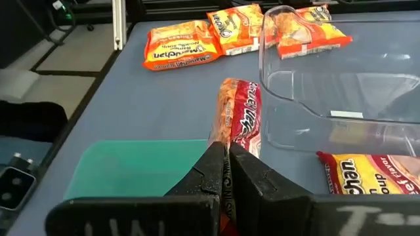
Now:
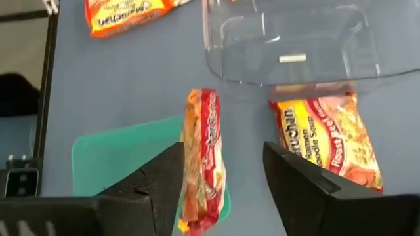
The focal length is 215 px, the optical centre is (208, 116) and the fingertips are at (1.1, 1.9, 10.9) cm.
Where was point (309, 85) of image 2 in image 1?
[374, 135]
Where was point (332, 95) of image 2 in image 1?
[405, 155]
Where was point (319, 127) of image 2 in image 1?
[394, 189]
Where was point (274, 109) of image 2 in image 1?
[326, 161]
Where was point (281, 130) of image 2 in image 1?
[338, 187]
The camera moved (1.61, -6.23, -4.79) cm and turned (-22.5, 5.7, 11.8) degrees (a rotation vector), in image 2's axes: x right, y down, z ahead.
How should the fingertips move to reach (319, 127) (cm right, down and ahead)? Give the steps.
Match in image 1: (394, 189)
Lens distortion: small
Without the rotation = (394, 189) rotated by (22.5, -5.7, -11.8) degrees = (358, 67)
Disparity in y = 67 − 127 = -60 px
Pixels from centre = 67 − 116 = -49 px
Depth = (focal length × move down − pixels from centre × move ahead) ÷ disparity = (215 × (-6.23) − (-49) × (-4.79)) ÷ (-60) = (-1339.45 − 234.71) ÷ (-60) = -1574.16 ÷ (-60) = 26.2 cm
Right of the camera ≈ 13.7 cm
Down from the camera ≈ 1.3 cm
Offset = (right, down, depth) − fingertips = (13.7, 1.3, 26.2) − (1.1, 1.9, 10.9) = (12.6, -0.6, 15.3) cm
Between the fingers? no
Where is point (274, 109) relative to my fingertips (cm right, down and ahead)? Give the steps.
Match in image 1: (326, 161)
Lens distortion: small
Without the rotation = (326, 161) rotated by (22.5, -5.7, -11.8) degrees = (299, 54)
Disparity in y = 54 − 109 = -55 px
Pixels from centre = 54 − 116 = -62 px
Depth = (focal length × move down − pixels from centre × move ahead) ÷ disparity = (215 × (-6.23) − (-62) × (-4.79)) ÷ (-55) = (-1339.45 − 296.98) ÷ (-55) = -1636.43 ÷ (-55) = 29.8 cm
Right of the camera ≈ 9.3 cm
Down from the camera ≈ -1.1 cm
Offset = (right, down, depth) − fingertips = (9.3, -1.1, 29.8) − (1.1, 1.9, 10.9) = (8.2, -3.0, 18.9) cm
Between the fingers? no
